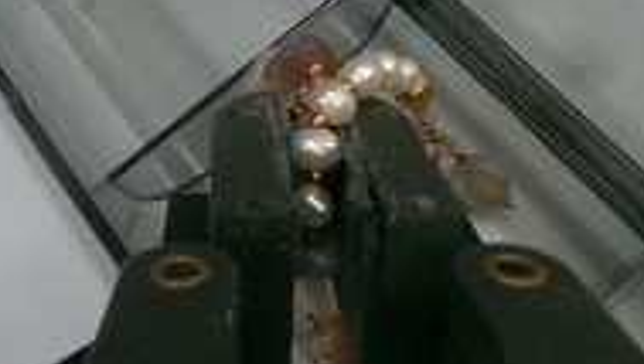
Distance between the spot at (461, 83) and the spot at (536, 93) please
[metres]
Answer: 0.018 m
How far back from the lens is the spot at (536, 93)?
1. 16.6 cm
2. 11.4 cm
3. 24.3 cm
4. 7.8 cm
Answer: 2. 11.4 cm
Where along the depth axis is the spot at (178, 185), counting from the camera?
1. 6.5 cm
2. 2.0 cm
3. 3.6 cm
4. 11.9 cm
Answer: 4. 11.9 cm
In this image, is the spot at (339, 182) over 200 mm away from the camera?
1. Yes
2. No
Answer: 2. No
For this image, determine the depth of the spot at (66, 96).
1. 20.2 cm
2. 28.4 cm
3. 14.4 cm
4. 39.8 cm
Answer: 3. 14.4 cm
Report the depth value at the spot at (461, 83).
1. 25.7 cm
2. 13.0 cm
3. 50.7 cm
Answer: 2. 13.0 cm
